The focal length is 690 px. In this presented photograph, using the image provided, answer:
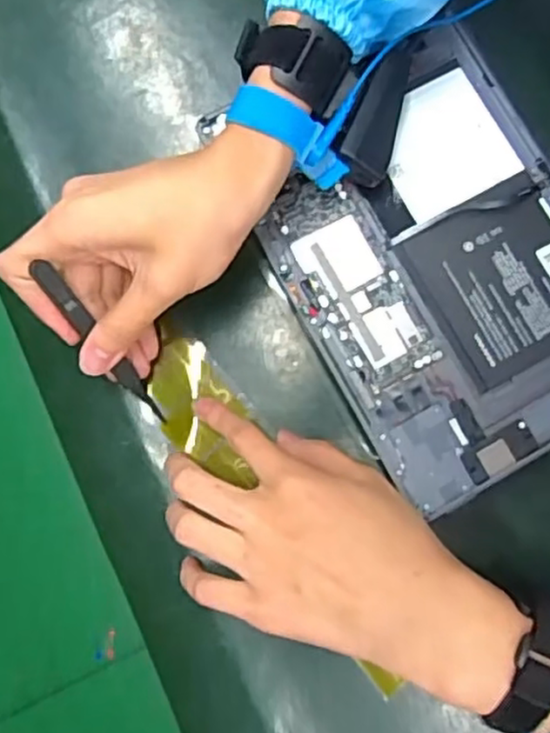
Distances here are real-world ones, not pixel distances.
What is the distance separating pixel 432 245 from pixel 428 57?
0.381ft

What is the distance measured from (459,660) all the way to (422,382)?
5.42 inches

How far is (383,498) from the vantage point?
13.24 inches

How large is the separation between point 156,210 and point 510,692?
0.261 meters

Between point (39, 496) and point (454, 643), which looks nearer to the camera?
point (454, 643)

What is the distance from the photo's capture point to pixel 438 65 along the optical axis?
39.0 cm

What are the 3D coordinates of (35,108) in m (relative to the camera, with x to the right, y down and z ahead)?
(-0.144, -0.157, 0.426)

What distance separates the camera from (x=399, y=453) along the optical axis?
14.46 inches

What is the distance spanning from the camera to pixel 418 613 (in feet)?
0.999

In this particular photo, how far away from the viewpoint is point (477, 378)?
369mm

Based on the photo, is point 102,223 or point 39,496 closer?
point 102,223

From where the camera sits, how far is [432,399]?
1.215 ft

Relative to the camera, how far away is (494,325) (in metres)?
0.371

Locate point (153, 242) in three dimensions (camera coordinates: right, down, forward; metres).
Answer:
(-0.055, -0.058, 0.324)

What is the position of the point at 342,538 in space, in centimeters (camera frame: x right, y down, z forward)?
(3.2, 7.8, 32.1)

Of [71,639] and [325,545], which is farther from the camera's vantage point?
[71,639]

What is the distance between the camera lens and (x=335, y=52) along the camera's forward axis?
0.324 metres

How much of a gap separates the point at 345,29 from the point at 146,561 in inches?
11.80

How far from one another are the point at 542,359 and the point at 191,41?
29.0 centimetres

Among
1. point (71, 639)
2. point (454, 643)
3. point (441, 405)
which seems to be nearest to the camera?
point (454, 643)

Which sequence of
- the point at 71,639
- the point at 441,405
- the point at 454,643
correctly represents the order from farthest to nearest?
the point at 71,639, the point at 441,405, the point at 454,643

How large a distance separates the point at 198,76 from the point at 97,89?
62 mm

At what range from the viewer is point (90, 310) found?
356 millimetres
